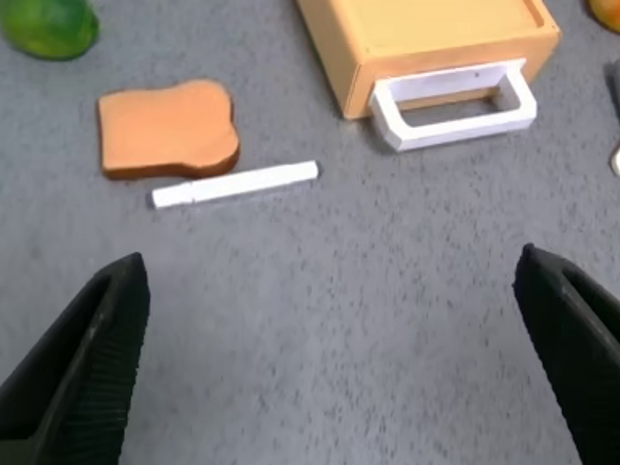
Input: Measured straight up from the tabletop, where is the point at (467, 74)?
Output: It's 0.048 m up.
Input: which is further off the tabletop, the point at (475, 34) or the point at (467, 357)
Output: The point at (475, 34) is higher.
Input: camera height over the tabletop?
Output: It's 0.391 m up.
